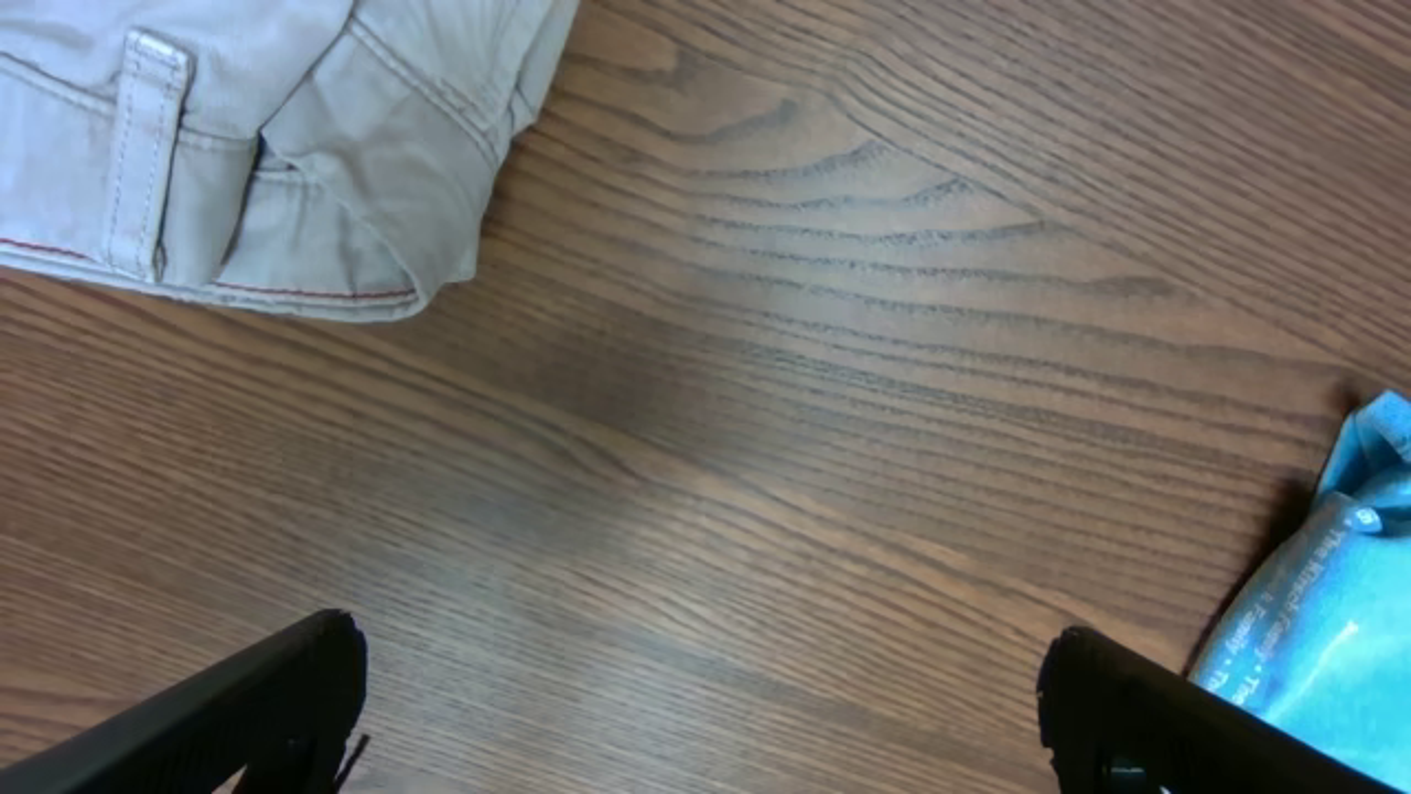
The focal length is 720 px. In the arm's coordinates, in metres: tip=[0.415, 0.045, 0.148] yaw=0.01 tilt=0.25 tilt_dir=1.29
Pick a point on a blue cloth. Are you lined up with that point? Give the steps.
Blue cloth: pixel (1306, 658)
Spot straight below the gripper: (672, 401)
Gap right in the image: about 0.235 m
Gap up in the image: about -0.094 m
Image right, in the arm's axes = (cos(yaw), sin(yaw)) = (cos(0.01), sin(0.01)) = (1.000, 0.010)
Image up, in the arm's axes = (-sin(yaw), cos(yaw)) = (-0.010, 1.000)
Move = gap right * image right + gap up * image up = 0.235 * (1.000, 0.010) + (-0.094) * (-0.010, 1.000) = (0.236, -0.092) m
Target = tip + move = (0.415, 0.045) + (0.236, -0.092) = (0.651, -0.047) m
Distance to move = sqrt(0.236^2 + (-0.092)^2) = 0.253 m
Lined up (within 0.02 m)? 0.253 >= 0.02, so no
